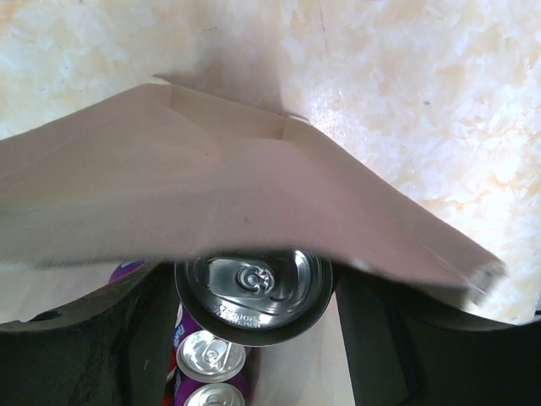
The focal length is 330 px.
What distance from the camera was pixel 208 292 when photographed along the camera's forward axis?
124 mm

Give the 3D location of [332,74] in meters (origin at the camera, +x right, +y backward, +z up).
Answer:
(0.056, -0.298, 0.119)

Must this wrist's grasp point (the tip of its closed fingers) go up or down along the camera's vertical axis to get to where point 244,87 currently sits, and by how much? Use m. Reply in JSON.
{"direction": "up", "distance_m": 0.127}

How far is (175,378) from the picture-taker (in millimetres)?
293

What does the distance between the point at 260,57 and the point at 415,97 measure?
0.149 m

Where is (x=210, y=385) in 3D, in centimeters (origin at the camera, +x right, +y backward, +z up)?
(-5.1, -27.6, -15.1)

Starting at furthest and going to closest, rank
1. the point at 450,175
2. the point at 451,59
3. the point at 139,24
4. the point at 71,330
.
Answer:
the point at 450,175 > the point at 451,59 > the point at 139,24 > the point at 71,330

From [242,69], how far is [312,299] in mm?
233

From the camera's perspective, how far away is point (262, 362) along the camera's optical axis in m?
0.291

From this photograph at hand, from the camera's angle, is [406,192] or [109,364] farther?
[406,192]

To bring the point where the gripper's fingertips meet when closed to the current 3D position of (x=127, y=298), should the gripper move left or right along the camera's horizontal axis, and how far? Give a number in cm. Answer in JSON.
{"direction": "left", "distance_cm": 3.5}

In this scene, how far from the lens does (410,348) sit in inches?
2.80

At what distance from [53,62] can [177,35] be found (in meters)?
0.109

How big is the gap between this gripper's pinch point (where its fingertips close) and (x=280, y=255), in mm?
31

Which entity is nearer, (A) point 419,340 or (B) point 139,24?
(A) point 419,340

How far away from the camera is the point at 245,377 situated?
294 mm

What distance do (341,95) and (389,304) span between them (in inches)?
10.14

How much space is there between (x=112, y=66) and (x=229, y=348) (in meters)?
0.256

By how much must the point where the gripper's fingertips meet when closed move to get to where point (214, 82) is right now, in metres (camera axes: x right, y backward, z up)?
(-0.046, -0.146, 0.130)

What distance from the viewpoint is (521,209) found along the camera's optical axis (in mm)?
361

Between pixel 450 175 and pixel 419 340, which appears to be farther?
pixel 450 175

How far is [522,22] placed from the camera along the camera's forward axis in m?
0.292

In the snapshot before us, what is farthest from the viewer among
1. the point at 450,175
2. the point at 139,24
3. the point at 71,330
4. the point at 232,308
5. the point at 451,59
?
the point at 450,175

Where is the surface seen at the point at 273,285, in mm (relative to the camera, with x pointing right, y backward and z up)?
(1, -122, -29)

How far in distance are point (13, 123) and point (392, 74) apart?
34.8cm

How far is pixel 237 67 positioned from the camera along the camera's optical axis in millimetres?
291

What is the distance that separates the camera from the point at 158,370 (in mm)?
103
